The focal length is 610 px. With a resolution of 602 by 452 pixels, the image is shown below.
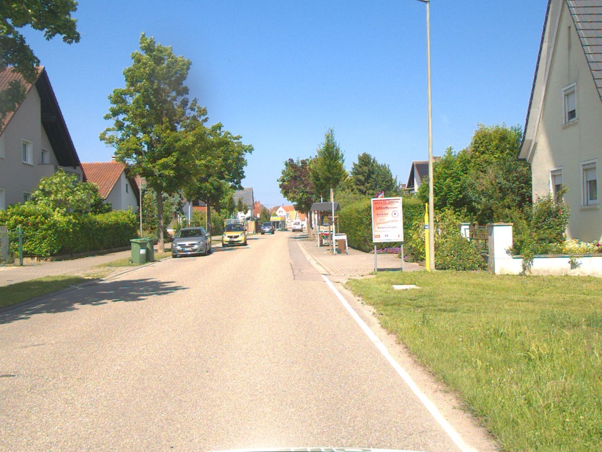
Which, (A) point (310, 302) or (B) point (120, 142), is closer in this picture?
(A) point (310, 302)

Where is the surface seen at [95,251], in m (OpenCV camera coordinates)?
(-11.70, 1.35, 34.37)

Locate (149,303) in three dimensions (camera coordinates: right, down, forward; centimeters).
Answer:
(-305, 148, 1221)

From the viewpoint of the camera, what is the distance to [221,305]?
37.6ft

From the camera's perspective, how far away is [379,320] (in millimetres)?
10002

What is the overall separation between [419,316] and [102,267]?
1778 centimetres

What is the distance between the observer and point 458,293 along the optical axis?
1260 centimetres

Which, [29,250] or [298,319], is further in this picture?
[29,250]

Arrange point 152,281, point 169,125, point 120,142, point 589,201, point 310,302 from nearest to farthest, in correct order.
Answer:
point 310,302 < point 152,281 < point 589,201 < point 169,125 < point 120,142

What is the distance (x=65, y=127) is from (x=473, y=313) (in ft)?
107

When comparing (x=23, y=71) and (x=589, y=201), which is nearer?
(x=23, y=71)

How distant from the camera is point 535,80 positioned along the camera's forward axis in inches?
939

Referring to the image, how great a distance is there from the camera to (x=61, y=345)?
7.96 metres

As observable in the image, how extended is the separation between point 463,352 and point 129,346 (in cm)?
412

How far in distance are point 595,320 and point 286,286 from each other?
790 cm

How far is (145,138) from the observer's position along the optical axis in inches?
1264

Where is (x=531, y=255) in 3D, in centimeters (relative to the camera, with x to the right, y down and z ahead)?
(675, 82, 1791)

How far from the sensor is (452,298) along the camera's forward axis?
12.1 metres

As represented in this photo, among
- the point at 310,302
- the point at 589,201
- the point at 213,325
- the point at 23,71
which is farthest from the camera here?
the point at 589,201

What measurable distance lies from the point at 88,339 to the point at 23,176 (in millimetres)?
27463

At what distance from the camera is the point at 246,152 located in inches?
2224

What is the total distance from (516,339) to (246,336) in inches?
137

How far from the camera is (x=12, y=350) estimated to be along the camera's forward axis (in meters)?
7.91
